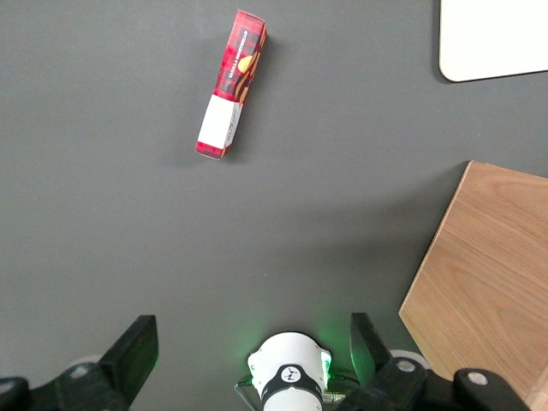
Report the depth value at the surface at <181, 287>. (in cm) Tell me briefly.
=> The surface at <181, 287> lies at roughly 70.4 cm from the camera.
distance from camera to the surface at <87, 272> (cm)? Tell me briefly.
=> From the viewpoint of this photo, the surface at <87, 272> is 69.1 cm away.
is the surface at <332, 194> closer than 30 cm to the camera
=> Nope
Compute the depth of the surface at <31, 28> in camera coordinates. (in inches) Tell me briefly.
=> The surface at <31, 28> is at a depth of 21.6 in.
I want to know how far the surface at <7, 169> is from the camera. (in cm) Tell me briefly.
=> The surface at <7, 169> is at a depth of 62.3 cm.
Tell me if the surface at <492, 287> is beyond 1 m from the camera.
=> Nope
